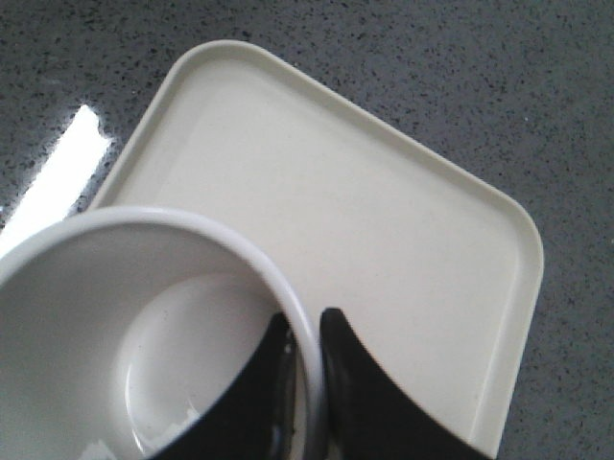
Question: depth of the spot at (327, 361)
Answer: I'd say 9.1 centimeters.

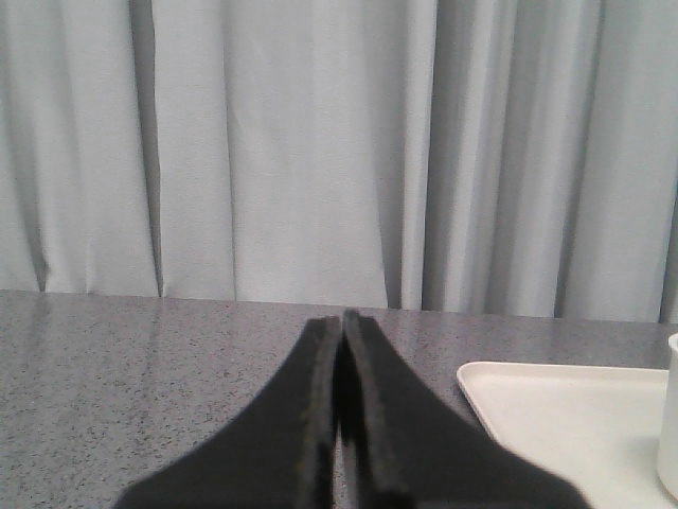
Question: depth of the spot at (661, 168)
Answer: I'd say 63.6 centimeters.

